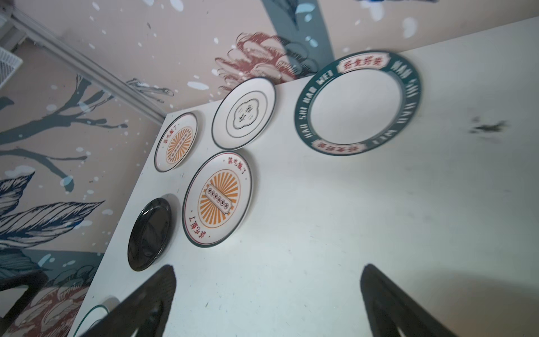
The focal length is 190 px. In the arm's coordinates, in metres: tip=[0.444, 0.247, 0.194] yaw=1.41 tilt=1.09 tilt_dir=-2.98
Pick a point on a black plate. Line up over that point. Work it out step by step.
Black plate: at (148, 239)
Going straight down, the gripper lands at: (344, 279)
Offset right in the image ≈ -0.411 m
Offset up in the image ≈ 0.081 m
Image right, in the arm's axes = (cos(yaw), sin(yaw)) = (cos(1.41), sin(1.41)) = (0.160, 0.987)
Image up, in the arm's axes = (-sin(yaw), cos(yaw)) = (-0.987, 0.160)
Move = offset right × image right + offset up × image up = -0.411 × (0.160, 0.987) + 0.081 × (-0.987, 0.160) = (-0.146, -0.393) m
Goal = tip + move = (0.444, 0.247) + (-0.146, -0.393) = (0.298, -0.146) m
Distance to move = √((-0.146)² + (-0.393)²) = 0.419 m
Lined up already (within 0.02 m)? 0.419 ≥ 0.02, so no
